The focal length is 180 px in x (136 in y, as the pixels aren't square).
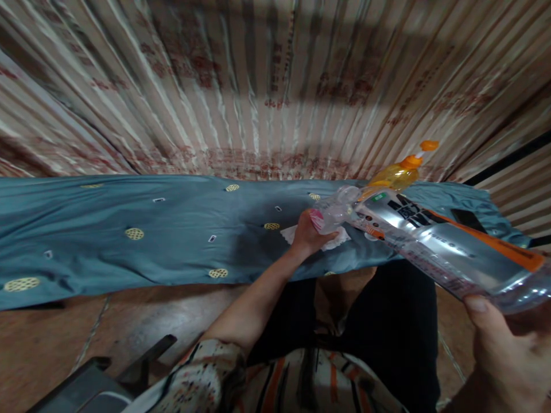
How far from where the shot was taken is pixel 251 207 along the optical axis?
0.514 meters

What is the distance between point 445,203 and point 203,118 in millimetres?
1074

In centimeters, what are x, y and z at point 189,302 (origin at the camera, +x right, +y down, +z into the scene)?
(-31.4, 48.2, 73.8)

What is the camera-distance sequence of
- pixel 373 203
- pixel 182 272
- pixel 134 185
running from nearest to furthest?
pixel 373 203 < pixel 182 272 < pixel 134 185

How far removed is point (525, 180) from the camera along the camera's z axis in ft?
2.318

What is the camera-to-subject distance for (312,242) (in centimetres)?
35.4

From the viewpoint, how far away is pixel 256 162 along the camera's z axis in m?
1.111

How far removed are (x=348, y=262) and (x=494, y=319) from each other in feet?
0.965

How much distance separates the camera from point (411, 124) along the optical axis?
2.694 ft

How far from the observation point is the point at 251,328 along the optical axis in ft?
0.849

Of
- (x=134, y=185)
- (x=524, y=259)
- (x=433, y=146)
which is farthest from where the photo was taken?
(x=134, y=185)

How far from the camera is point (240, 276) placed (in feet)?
1.278

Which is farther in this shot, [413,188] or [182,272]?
[413,188]

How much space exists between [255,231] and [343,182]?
14.47 inches

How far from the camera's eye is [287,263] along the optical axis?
329mm

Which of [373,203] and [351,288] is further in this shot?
[351,288]

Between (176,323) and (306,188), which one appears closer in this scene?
(306,188)

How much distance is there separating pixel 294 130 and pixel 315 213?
2.656ft

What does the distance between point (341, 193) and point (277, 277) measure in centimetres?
21.5

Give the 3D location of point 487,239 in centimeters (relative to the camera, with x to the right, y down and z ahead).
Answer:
(19.0, 4.0, 13.7)

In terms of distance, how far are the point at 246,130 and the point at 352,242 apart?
2.844 ft

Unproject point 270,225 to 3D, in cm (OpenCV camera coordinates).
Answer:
(-0.8, 6.6, 47.3)

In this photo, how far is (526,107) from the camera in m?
0.646
